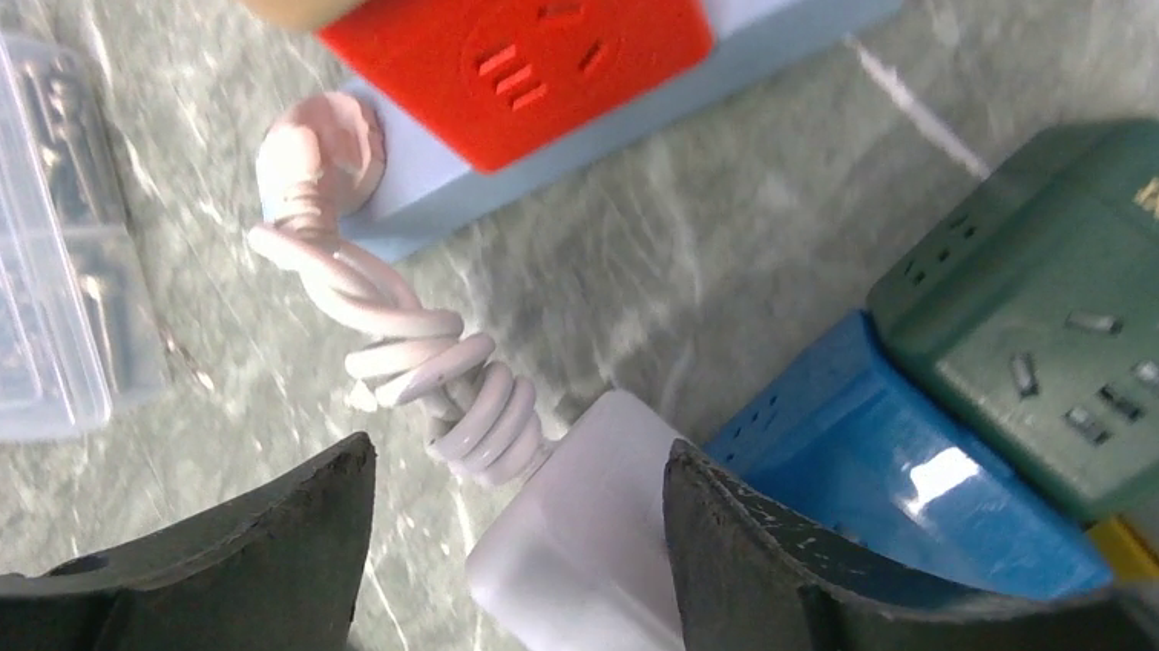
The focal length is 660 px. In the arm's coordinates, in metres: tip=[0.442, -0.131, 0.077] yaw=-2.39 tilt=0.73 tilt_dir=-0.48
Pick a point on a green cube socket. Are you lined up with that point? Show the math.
Green cube socket: pixel (1034, 310)
Where the gripper would land if lowered vertically: (534, 436)
Gap right in the image ≈ 0.097 m
Gap up in the image ≈ 0.035 m
Image right, in the arm's axes = (cos(yaw), sin(yaw)) = (cos(-2.39), sin(-2.39)) = (-0.731, -0.683)
Image up, in the arm's axes = (-sin(yaw), cos(yaw)) = (0.683, -0.731)
Move = gap right * image right + gap up * image up = 0.097 * (-0.731, -0.683) + 0.035 * (0.683, -0.731) = (-0.047, -0.092) m
New position = tip + move = (0.442, -0.131) + (-0.047, -0.092) = (0.395, -0.223) m
Distance to move = sqrt((-0.047)^2 + (-0.092)^2) = 0.103 m
Lined up (within 0.02 m)? 0.103 >= 0.02, so no
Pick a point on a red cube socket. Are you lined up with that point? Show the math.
Red cube socket: pixel (506, 69)
Where the gripper would land if lowered vertically: (534, 436)
Gap right in the image ≈ 0.003 m
Gap up in the image ≈ 0.077 m
Image right, in the arm's axes = (cos(yaw), sin(yaw)) = (cos(-2.39), sin(-2.39)) = (-0.731, -0.683)
Image up, in the arm's axes = (-sin(yaw), cos(yaw)) = (0.683, -0.731)
Move = gap right * image right + gap up * image up = 0.003 * (-0.731, -0.683) + 0.077 * (0.683, -0.731) = (0.050, -0.058) m
New position = tip + move = (0.442, -0.131) + (0.050, -0.058) = (0.492, -0.189) m
Distance to move = sqrt(0.050^2 + (-0.058)^2) = 0.077 m
Lined up (within 0.02 m)? 0.077 >= 0.02, so no
